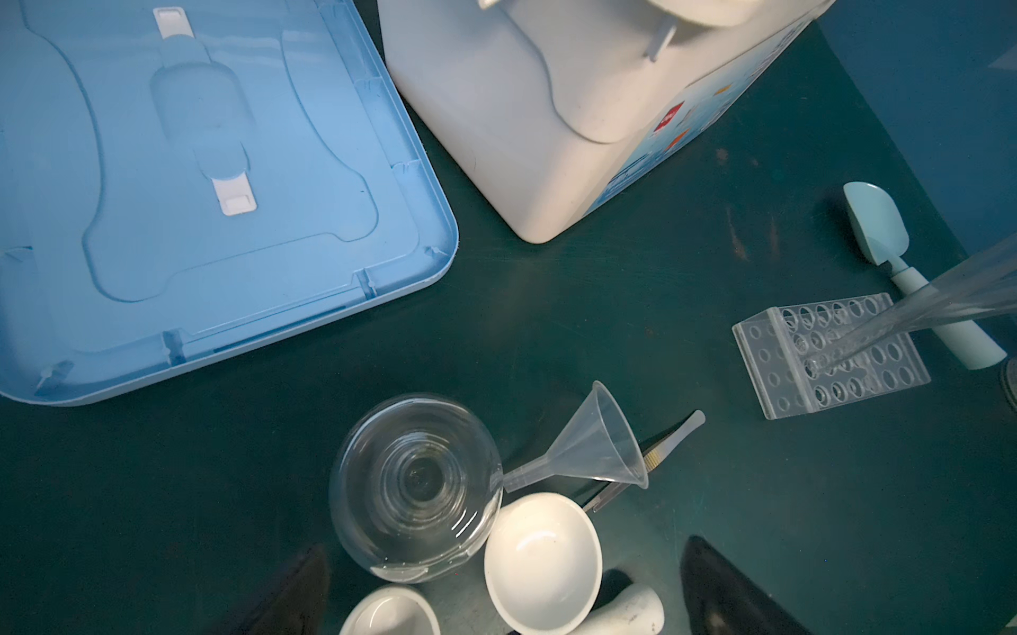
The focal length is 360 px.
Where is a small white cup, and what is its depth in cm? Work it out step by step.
Position in the image: (391, 613)
Endpoints: (353, 610), (433, 610)
Apparent size = 433 - 353 = 80 px
Real size: about 3.4 cm
Depth = focal length * real size / apparent size = 360 * 3.4 / 80 = 15.3 cm
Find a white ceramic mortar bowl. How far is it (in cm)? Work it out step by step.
Position in the image: (542, 561)
Endpoints: (484, 563), (602, 563)
Apparent size = 602 - 484 = 118 px
Real size: about 6.4 cm
Depth = focal length * real size / apparent size = 360 * 6.4 / 118 = 19.5 cm
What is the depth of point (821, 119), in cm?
41.2
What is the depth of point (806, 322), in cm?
26.8
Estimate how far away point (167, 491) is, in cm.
17.5
